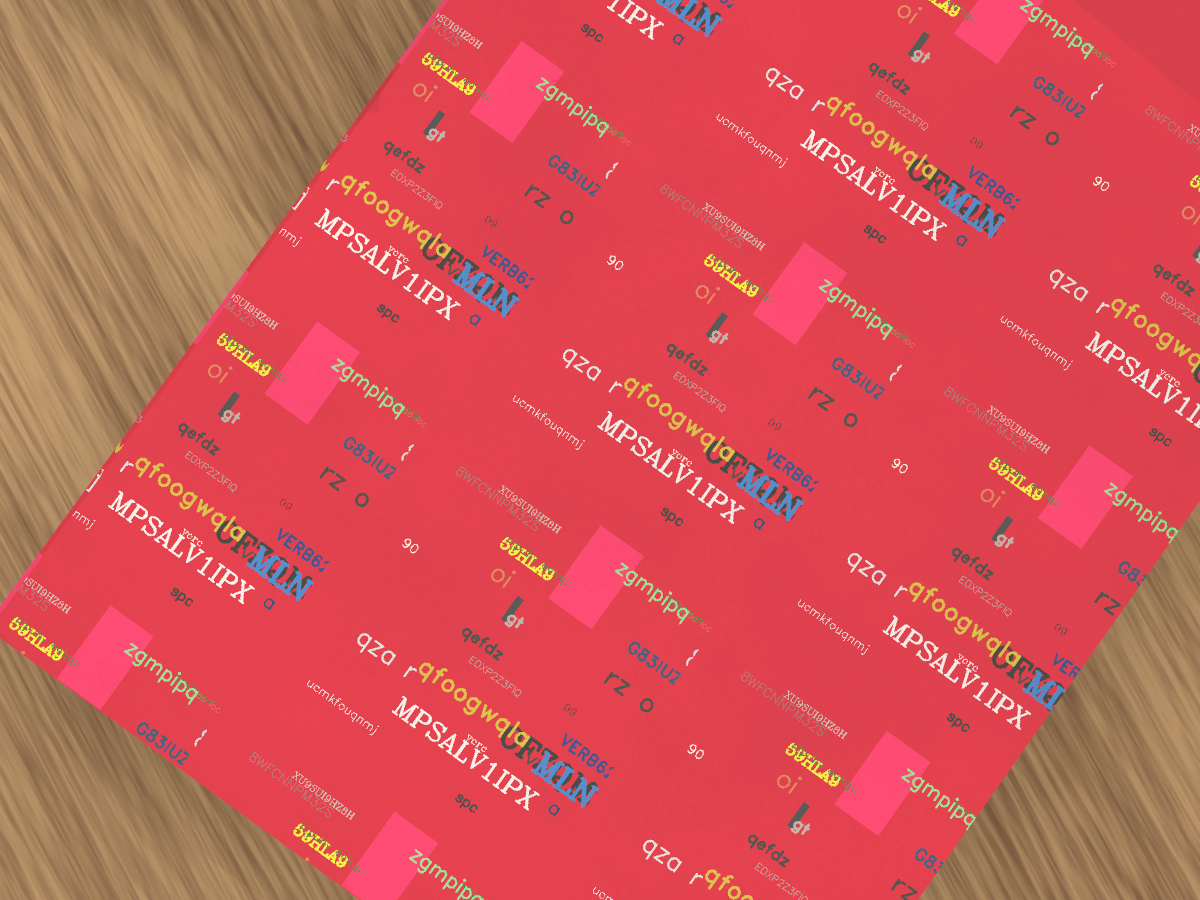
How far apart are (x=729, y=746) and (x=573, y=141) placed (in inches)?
4.46

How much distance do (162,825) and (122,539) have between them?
0.06m

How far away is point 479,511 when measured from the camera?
0.51 meters

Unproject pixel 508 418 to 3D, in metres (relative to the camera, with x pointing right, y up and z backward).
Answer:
(-0.017, 0.006, -0.512)

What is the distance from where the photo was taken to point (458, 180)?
1.690ft

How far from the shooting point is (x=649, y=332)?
20.21 inches

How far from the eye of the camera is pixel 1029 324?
51.3 centimetres

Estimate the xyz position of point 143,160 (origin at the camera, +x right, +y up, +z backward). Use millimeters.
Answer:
(-87, 55, -537)

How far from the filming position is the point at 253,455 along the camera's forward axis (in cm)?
51.2

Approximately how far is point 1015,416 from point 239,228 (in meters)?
0.15

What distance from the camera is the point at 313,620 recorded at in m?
0.51

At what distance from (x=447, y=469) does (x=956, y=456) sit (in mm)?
92

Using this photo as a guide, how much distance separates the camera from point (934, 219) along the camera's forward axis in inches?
20.26

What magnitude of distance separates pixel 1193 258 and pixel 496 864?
167mm

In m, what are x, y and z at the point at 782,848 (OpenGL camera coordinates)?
(0.033, -0.071, -0.508)

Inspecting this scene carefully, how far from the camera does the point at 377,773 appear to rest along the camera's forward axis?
0.51 m

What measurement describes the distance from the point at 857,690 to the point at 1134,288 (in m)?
0.09

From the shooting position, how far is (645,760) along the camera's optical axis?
50.9cm
